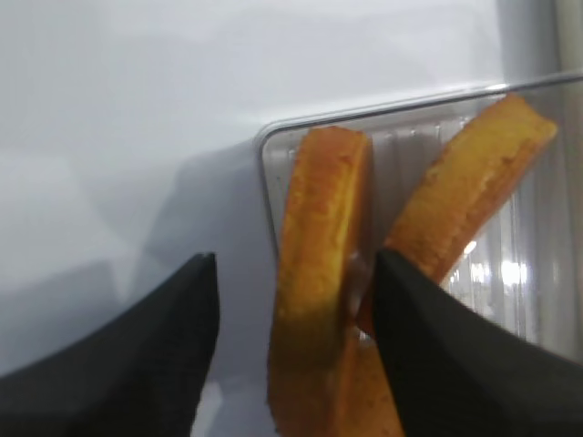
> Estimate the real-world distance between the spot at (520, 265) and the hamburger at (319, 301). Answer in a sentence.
In the real scene, the spot at (520, 265) and the hamburger at (319, 301) are separated by 14.8 centimetres, point to point.
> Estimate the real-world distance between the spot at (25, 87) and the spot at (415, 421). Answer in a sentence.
In the real scene, the spot at (25, 87) and the spot at (415, 421) are separated by 17.6 centimetres, point to point.
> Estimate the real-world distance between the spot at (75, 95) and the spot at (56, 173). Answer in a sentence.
In the real scene, the spot at (75, 95) and the spot at (56, 173) are separated by 3.3 centimetres, point to point.
